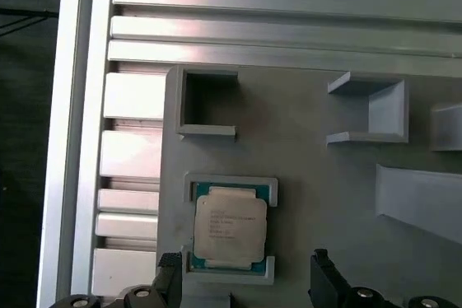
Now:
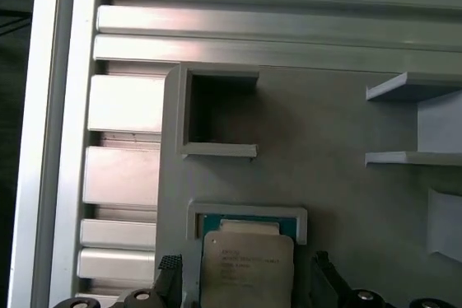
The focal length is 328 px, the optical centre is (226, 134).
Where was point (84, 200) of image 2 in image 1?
[101, 174]
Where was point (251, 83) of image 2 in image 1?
[233, 79]
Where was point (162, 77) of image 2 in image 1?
[164, 75]
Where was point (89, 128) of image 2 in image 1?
[104, 115]
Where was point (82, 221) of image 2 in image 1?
[99, 190]
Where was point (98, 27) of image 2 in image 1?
[111, 34]
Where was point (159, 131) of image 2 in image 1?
[161, 118]
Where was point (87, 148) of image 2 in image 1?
[103, 132]
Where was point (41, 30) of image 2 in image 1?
[65, 36]
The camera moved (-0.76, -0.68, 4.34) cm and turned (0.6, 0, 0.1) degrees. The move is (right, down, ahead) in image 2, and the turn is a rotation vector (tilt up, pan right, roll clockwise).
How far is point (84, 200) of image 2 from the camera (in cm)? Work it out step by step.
Same point in image 1: (101, 174)
Lens distortion: small
Corrected for the turn = (101, 174) rotated by (-0.6, 0, -0.1) degrees = (101, 178)
Shift in y = 178 - 200 = -22 px
Pixels from centre = 178 - 134 = 44 px
Depth = (focal length × move down - pixels from centre × move ahead) / shift = (328 × (-0.68) - 44 × 4.34) / (-22) = (-223.04 - 190.96) / (-22) = -414 / (-22) = 18.8 cm
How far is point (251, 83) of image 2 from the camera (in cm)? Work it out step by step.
Same point in image 1: (233, 79)
Lens distortion: small
Corrected for the turn = (233, 79) rotated by (-0.6, 0, -0.1) degrees = (233, 83)
Shift in x = 233 - 251 = -18 px
Pixels from centre = 233 - 226 = 7 px
Depth = (focal length × move right - pixels from centre × move ahead) / shift = (328 × (-0.76) - 7 × 4.34) / (-18) = (-249.28 - 30.38) / (-18) = -279.66 / (-18) = 15.5 cm
